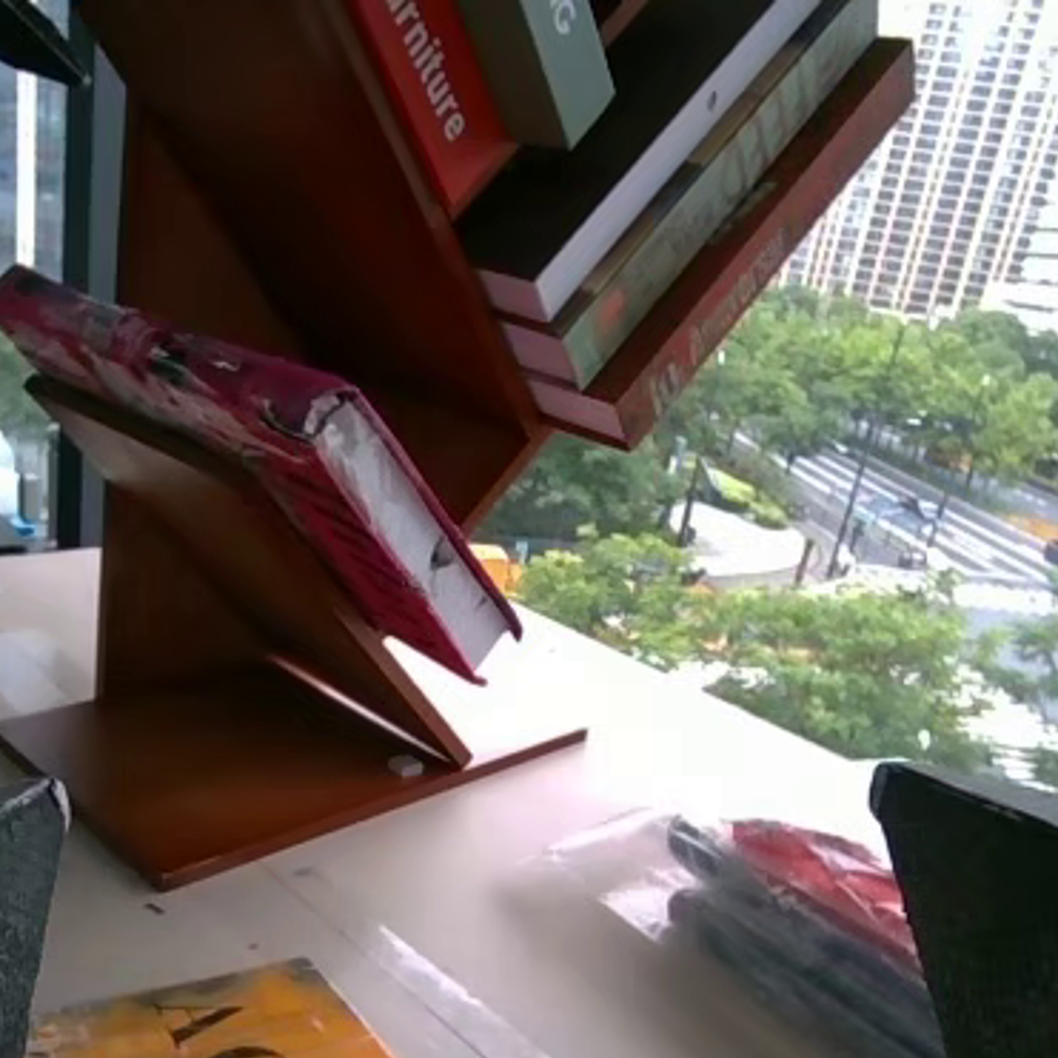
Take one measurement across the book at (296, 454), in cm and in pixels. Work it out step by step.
Physical size ≈ 19.8 cm
Endpoints: (89, 297), (521, 625)
Size in pixels = √((521 - 89)² + (625 - 297)²) = 542 px
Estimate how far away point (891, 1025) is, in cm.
36.1
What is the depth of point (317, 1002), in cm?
34.7
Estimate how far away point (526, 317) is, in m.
0.430
